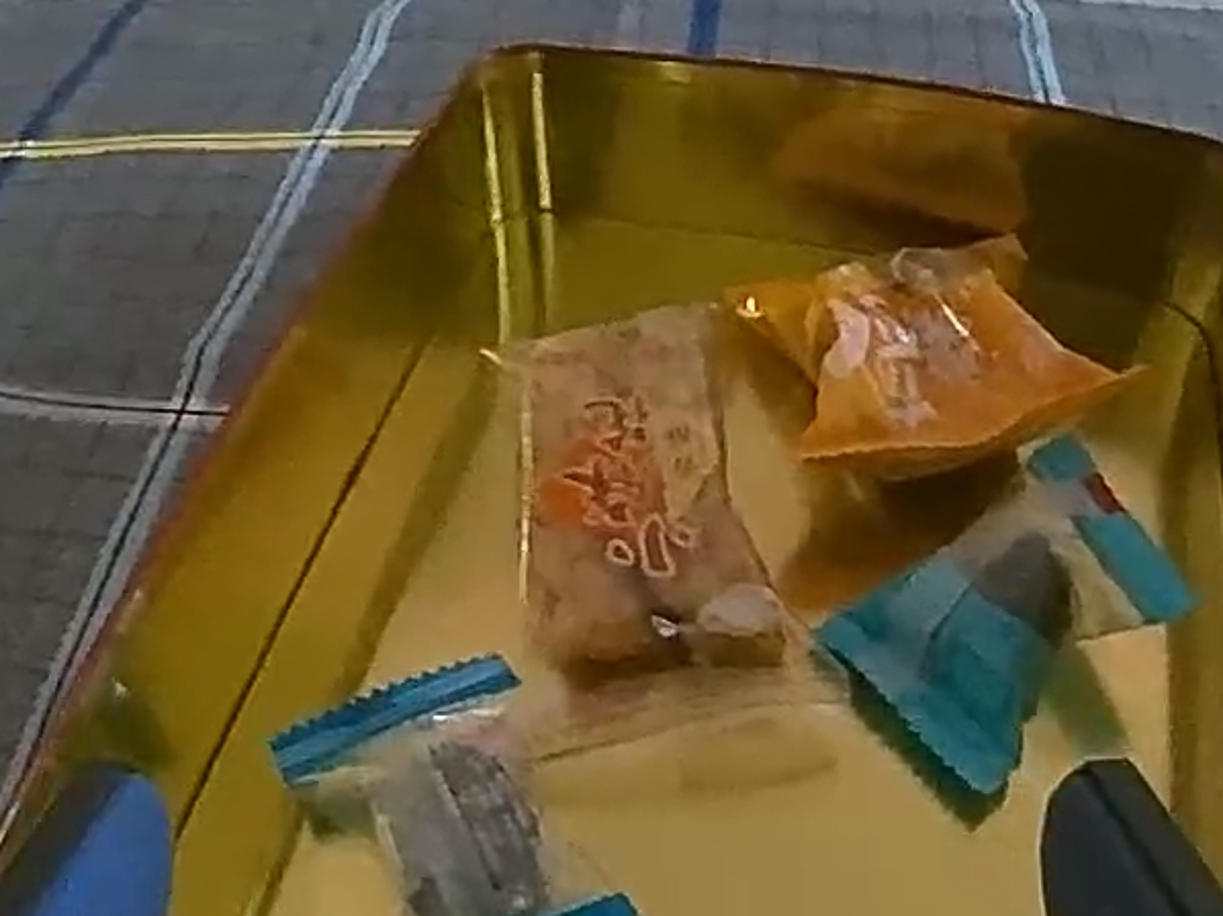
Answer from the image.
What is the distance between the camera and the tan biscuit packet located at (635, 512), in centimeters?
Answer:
That's 21.9 centimeters.
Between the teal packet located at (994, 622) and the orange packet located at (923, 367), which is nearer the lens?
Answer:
Should be the teal packet.
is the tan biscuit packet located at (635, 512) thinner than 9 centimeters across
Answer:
yes
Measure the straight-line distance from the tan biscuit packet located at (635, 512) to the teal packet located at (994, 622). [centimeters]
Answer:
Around 6.5 centimeters.
